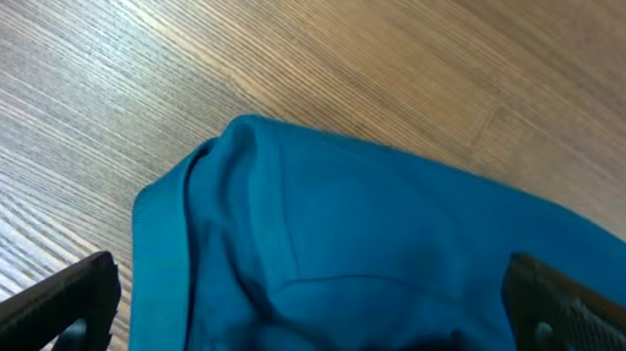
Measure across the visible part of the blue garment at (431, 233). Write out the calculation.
True span ≈ 32.8 cm
Opposite edges: (134, 233), (609, 233)
Span in the image = 609 − 134 = 475 px
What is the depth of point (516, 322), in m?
0.090
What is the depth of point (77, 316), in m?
0.080
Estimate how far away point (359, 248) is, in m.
0.250
